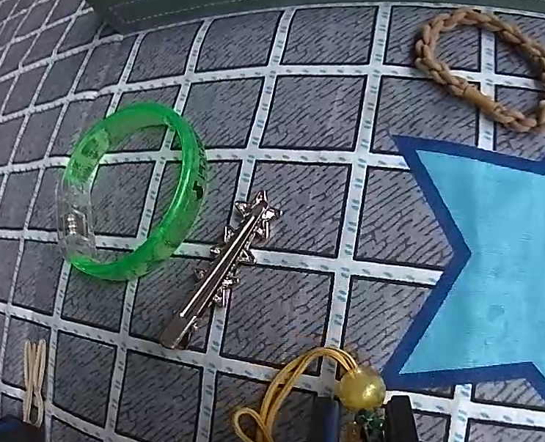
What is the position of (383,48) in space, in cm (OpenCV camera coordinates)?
(4.1, -7.1, 16.9)

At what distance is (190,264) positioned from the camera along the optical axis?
16.9 centimetres

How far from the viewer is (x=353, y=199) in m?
0.153

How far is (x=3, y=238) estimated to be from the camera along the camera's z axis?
0.228 meters

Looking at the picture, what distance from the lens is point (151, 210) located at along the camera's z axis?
186 mm

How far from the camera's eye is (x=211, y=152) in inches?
7.19

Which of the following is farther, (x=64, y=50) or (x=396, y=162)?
(x=64, y=50)

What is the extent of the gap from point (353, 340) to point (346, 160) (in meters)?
0.063

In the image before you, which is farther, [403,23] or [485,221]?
[403,23]

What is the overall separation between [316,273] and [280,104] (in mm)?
71

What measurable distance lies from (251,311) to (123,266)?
0.054 m

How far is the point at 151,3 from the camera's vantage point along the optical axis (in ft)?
0.680

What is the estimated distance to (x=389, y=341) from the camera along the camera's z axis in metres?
0.134

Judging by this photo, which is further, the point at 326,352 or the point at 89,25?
the point at 89,25

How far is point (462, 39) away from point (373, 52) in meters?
0.036

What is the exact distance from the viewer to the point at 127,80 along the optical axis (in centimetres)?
22.1

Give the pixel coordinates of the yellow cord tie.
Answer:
[295,407]

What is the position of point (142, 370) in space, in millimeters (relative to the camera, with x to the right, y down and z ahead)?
(-52, 56, 164)
